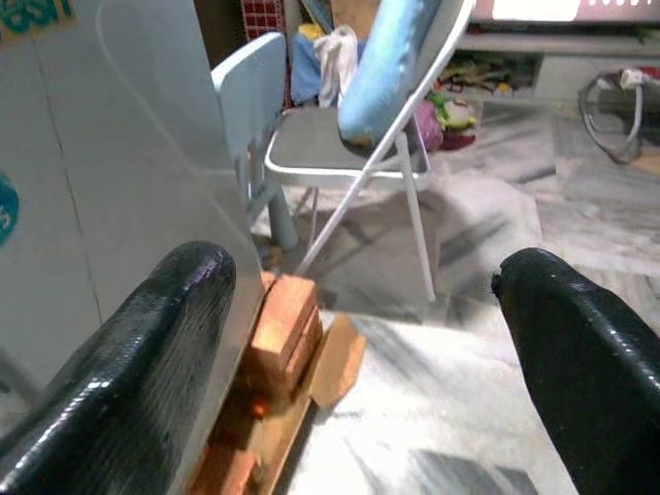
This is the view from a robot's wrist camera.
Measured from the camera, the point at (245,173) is ninety-four centimetres away.
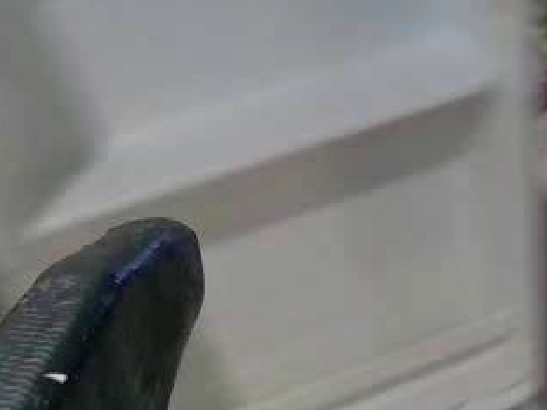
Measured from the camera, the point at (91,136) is fifty-one centimetres away.
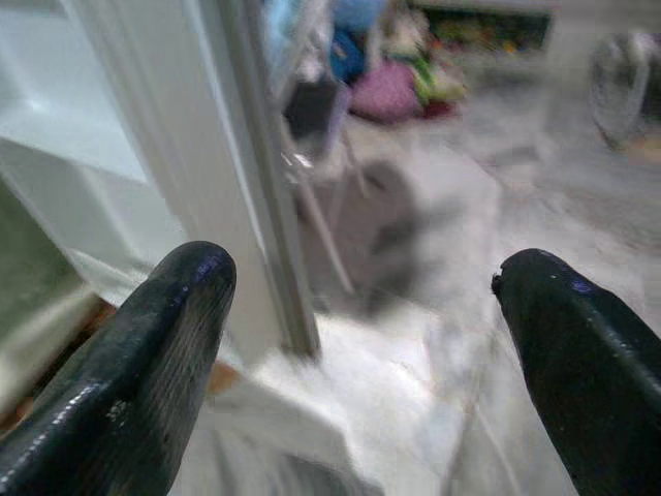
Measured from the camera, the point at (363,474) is seventy-nine centimetres away.
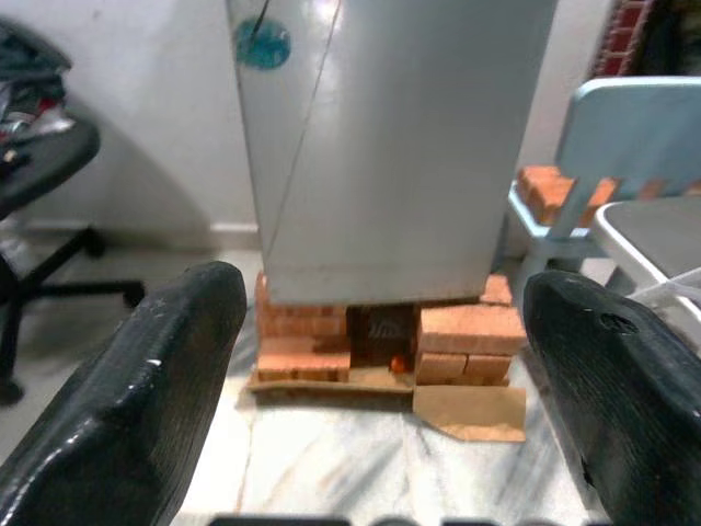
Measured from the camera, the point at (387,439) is ninety centimetres away.
